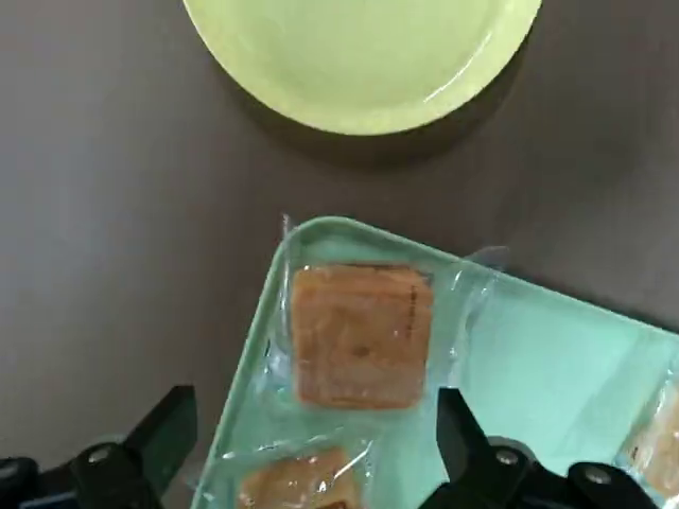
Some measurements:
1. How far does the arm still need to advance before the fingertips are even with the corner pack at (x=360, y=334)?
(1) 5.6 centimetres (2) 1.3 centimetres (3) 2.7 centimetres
1
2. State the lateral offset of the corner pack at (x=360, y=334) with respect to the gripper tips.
Right by 1.7 centimetres
